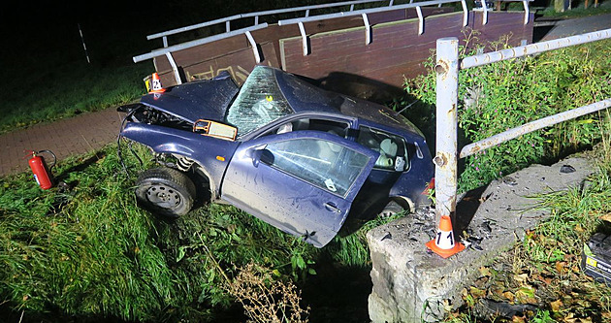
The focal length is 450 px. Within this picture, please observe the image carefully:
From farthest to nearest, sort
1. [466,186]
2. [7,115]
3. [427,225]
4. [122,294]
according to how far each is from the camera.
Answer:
1. [7,115]
2. [466,186]
3. [122,294]
4. [427,225]

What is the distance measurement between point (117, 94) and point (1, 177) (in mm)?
3803

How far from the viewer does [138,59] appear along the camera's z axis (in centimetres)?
581

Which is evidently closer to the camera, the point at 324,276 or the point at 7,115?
the point at 324,276

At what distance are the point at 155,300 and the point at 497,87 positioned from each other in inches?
184

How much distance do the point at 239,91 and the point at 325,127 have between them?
4.29ft

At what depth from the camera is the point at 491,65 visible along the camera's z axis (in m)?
6.04

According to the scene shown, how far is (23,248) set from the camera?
441 centimetres

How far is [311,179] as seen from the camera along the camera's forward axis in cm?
462

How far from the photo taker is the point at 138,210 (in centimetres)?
482

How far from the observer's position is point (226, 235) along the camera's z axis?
505 centimetres

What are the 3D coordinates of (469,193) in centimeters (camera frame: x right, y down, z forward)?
(145, 28, 399)

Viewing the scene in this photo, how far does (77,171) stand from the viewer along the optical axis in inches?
228

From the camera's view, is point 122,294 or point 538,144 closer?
point 122,294

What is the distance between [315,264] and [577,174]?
288 cm

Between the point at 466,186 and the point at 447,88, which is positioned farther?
the point at 466,186

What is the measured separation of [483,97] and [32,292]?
558 cm

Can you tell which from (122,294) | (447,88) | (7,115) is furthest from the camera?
(7,115)

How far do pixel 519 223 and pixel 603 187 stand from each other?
0.77 meters

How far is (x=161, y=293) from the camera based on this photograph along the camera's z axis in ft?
15.2

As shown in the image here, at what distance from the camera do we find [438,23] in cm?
816

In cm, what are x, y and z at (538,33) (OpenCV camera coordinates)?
(673, -369, 1304)

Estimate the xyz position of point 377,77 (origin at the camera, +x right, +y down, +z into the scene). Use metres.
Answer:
(1.23, -1.44, 7.71)
